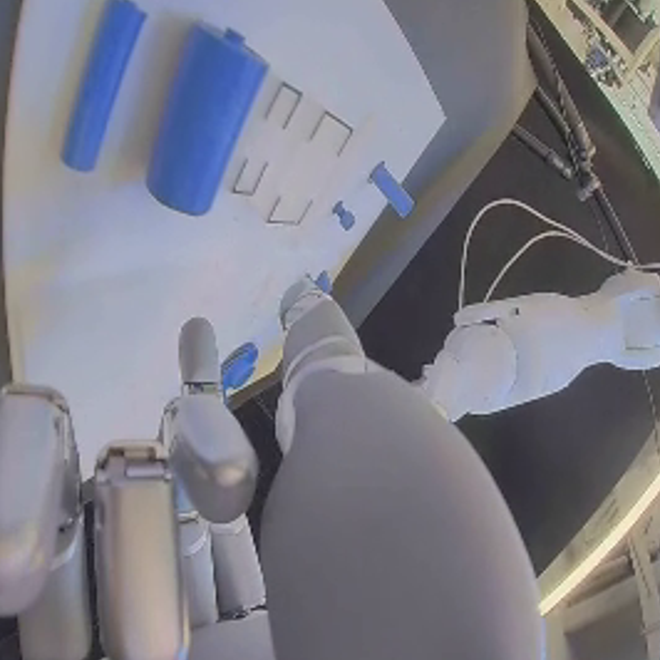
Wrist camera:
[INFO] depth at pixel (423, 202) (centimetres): 52.9
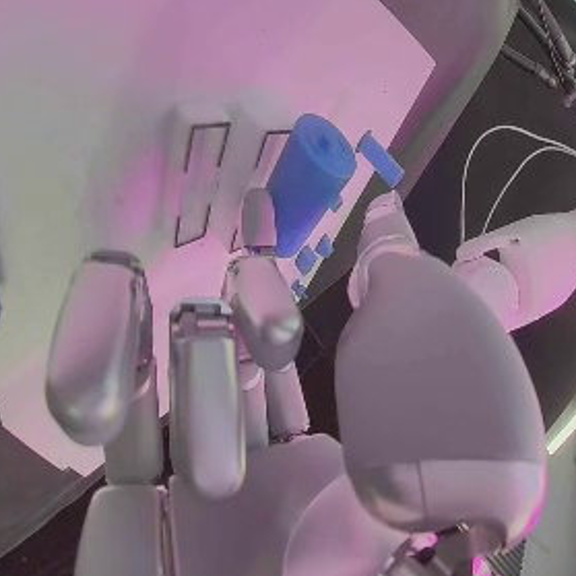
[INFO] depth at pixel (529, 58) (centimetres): 39.9
